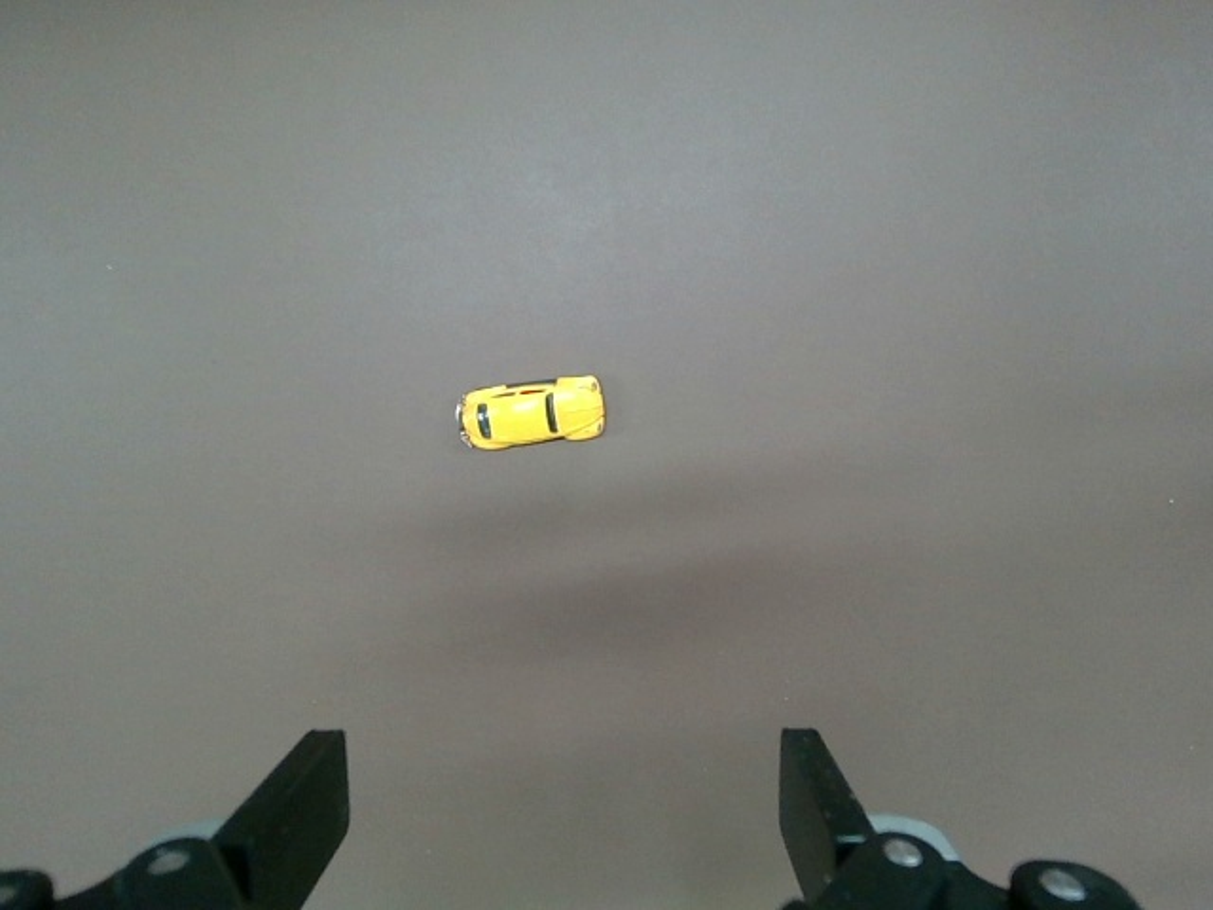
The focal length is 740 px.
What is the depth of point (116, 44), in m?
0.510
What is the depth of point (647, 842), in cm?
63.3
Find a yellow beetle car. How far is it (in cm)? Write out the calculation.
Position in the image: (512, 416)
Edge pixels: (457, 420), (602, 406)
Size in pixels = sqrt((602 - 457)**2 + (420 - 406)**2) = 146 px
Actual size ~ 10.8 cm
Depth = focal length * actual size / size in pixels = 740 * 10.8 / 146 = 54.7 cm
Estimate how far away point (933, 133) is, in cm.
52.5
